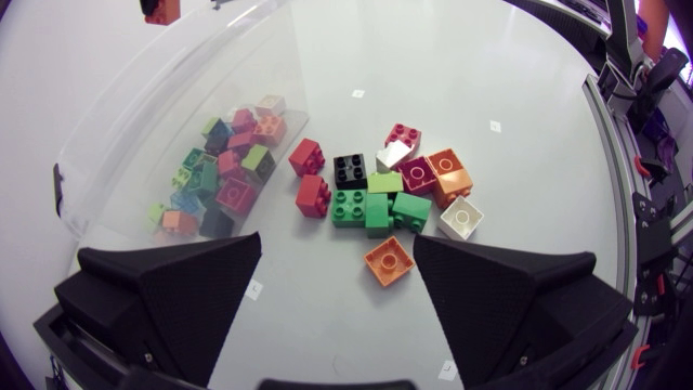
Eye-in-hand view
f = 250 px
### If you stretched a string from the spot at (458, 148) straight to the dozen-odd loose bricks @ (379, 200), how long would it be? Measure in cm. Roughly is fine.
~13 centimetres

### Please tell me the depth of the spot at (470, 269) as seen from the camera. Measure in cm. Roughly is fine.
~6 centimetres

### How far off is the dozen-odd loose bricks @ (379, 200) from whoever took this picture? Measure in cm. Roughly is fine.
~21 centimetres

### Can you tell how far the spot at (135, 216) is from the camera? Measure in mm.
~122 millimetres

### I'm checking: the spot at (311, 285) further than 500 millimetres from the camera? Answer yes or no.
No

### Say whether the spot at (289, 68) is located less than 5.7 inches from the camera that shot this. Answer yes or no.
No

